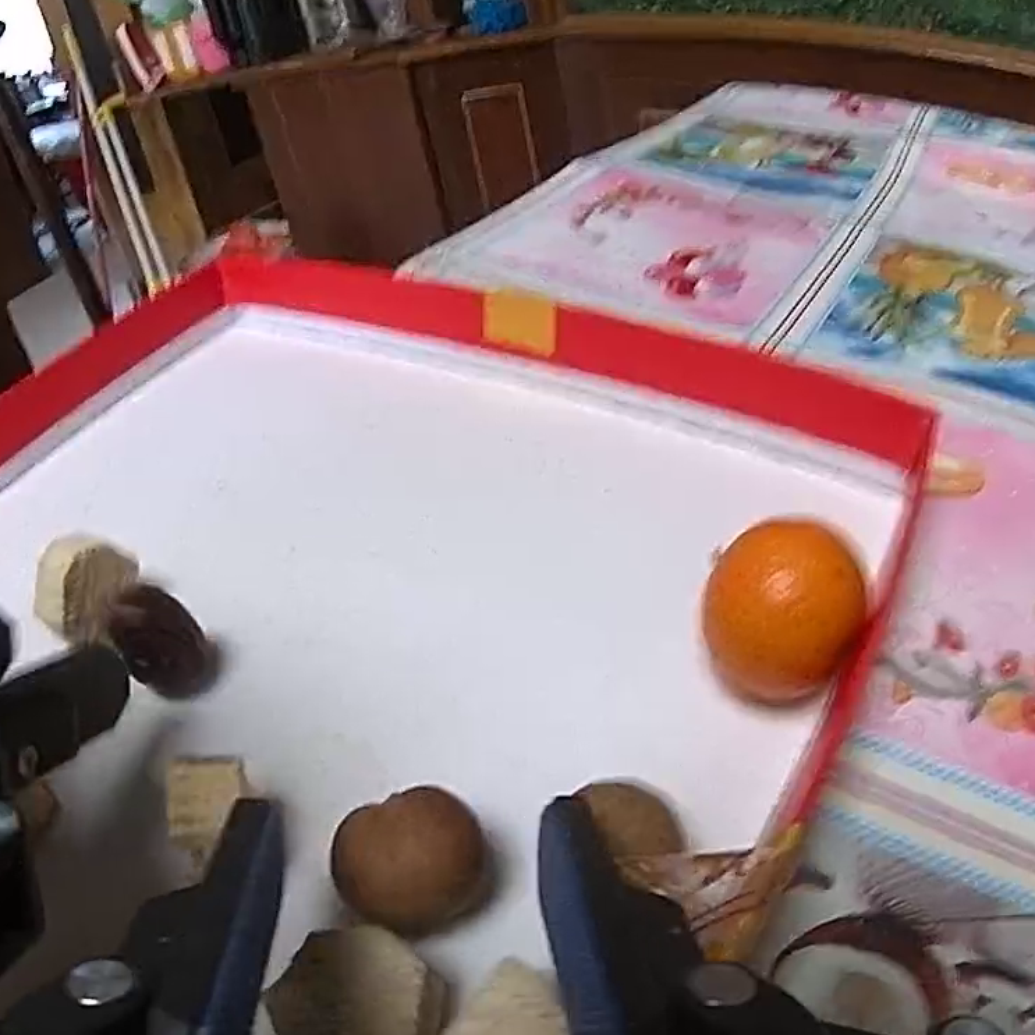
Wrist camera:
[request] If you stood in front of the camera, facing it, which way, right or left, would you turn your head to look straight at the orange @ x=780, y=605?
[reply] Left
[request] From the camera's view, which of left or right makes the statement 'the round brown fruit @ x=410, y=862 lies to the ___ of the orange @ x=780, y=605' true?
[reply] Left
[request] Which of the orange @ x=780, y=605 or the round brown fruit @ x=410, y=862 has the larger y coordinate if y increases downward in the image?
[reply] The round brown fruit
